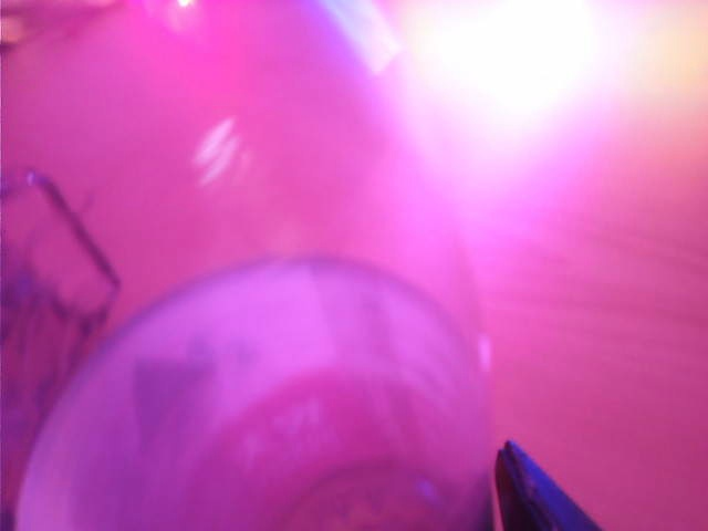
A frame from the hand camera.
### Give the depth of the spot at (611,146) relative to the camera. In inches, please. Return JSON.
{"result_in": 12.2}

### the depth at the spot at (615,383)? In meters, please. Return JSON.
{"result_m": 0.201}

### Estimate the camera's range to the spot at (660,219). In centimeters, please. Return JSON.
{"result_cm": 25.8}

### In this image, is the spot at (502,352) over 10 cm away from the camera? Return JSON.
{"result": true}

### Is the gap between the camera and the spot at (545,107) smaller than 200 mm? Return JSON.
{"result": false}

